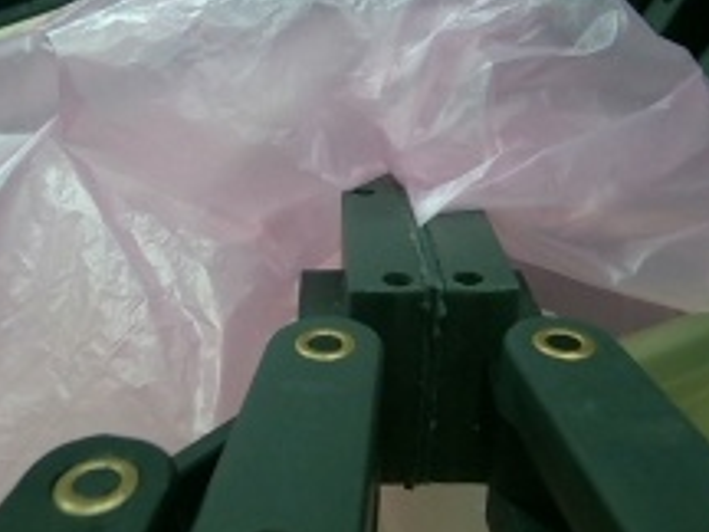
- So how far away from us is the spot at (451, 408) in this picture? Tell me briefly.
- Somewhere near 9.1 cm.
- which is deeper the spot at (201, 280) or the spot at (576, 497)
Tell me briefly.
- That would be the spot at (201, 280).
- For this image, is the spot at (90, 251) less than 7.4 cm away from the camera?
- No
